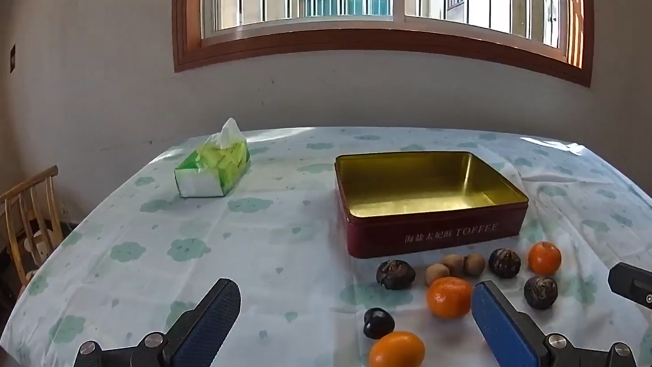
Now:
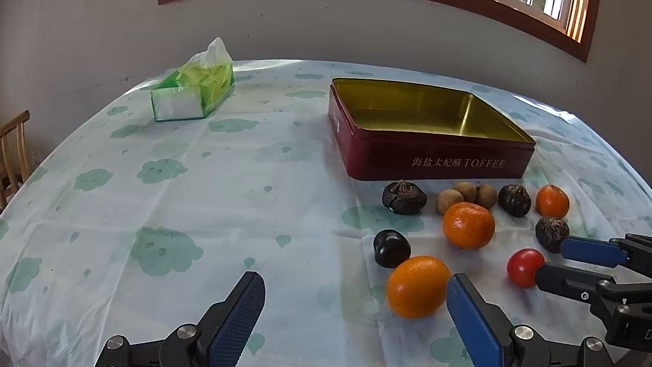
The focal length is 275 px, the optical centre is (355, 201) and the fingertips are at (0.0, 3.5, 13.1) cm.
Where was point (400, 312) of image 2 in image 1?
out of view
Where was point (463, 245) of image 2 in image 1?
[444, 316]
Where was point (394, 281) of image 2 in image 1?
[375, 352]
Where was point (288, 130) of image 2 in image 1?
[298, 210]
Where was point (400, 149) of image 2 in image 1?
[392, 229]
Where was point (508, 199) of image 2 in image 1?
[496, 264]
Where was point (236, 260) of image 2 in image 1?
[252, 332]
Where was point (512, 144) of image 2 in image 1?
[504, 207]
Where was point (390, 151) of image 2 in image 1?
[383, 232]
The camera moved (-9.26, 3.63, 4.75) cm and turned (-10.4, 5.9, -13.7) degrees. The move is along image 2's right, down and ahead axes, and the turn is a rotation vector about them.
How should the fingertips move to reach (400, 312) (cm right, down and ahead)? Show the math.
Match in image 1: out of view, so can't triangulate
Depth by eye: about 14.5 cm
Right of the camera: about 2.6 cm
Down from the camera: about 6.3 cm
From the fingertips = (right, down, depth) - fingertips = (2.6, 6.3, 14.5) - (0.0, 3.5, 13.1) = (2.6, 2.8, 1.4) cm
Between the fingers? no
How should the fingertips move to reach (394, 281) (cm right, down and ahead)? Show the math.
Match in image 1: (375, 352)
Lens distortion: too large to triangulate
Depth by eye: about 14.8 cm
Right of the camera: about 2.2 cm
Down from the camera: about 4.5 cm
From the fingertips = (right, down, depth) - fingertips = (2.2, 4.5, 14.8) - (0.0, 3.5, 13.1) = (2.2, 1.0, 1.7) cm
Between the fingers? maybe
